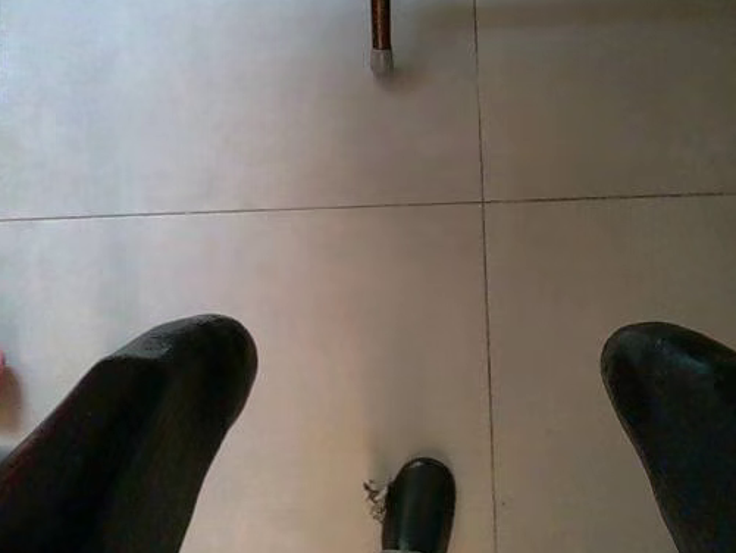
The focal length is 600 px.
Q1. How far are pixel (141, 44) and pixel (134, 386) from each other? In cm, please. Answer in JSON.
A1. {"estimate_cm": 76.4}

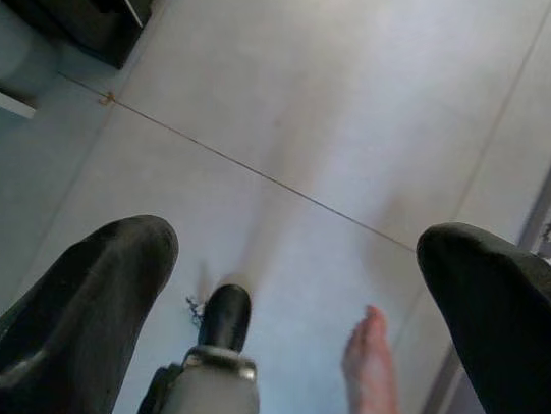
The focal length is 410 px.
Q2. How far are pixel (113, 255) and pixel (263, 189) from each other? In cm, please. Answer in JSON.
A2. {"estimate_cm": 59.9}

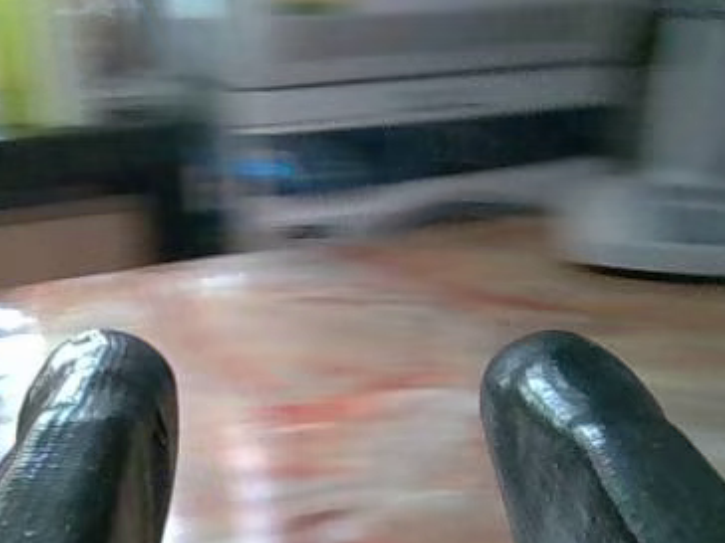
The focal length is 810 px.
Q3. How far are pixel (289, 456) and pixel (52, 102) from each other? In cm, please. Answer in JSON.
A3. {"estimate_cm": 79.3}

